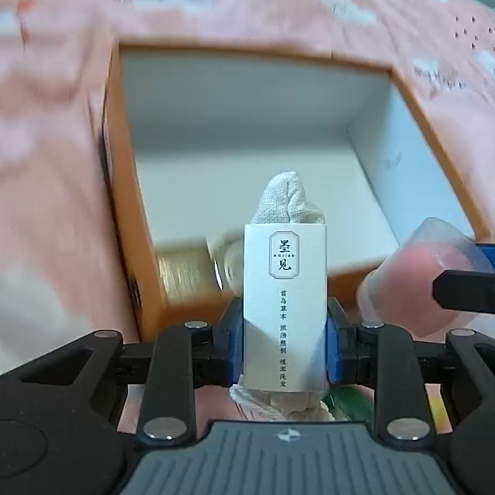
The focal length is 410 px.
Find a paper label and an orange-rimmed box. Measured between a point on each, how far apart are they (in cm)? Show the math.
Paper label: at (284, 258), depth ≈ 13.7 cm
Orange-rimmed box: at (201, 127), depth ≈ 41.9 cm
Difference across the image ≈ 13.5 cm
Depth difference = 41.9 - 13.7 = 28.2 cm
Straight-line distance = √(difference across the image² + depth difference²) = √(13.5² + 28.2²) = 31.3 cm
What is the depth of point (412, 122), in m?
0.423
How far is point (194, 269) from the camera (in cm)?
29.8
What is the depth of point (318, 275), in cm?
13.6
